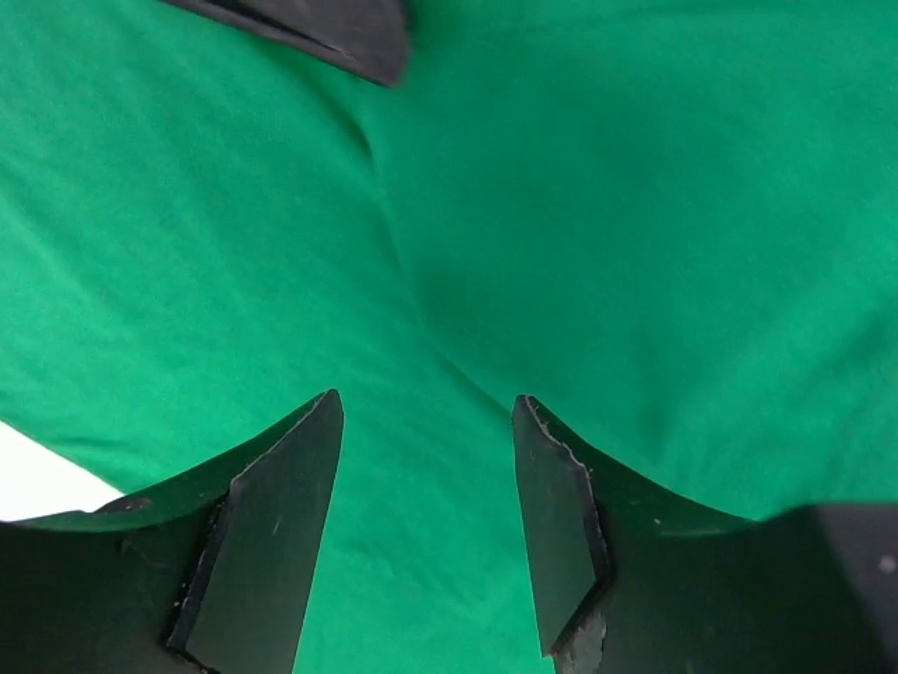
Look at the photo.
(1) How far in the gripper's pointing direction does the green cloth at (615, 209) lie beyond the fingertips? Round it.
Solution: About 6 cm
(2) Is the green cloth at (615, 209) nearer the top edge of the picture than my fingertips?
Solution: Yes
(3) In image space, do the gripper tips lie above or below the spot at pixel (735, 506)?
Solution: Above
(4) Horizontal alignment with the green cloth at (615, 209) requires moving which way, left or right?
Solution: Right
